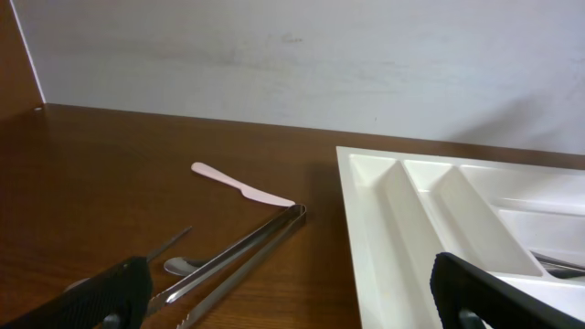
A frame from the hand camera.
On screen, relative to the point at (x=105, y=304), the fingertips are higher.
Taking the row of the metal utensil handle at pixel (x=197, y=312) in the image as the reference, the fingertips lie above it.
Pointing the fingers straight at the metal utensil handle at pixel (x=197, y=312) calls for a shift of 0.081 metres left and 0.150 metres down.
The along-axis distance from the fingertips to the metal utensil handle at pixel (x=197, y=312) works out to 0.099 metres.
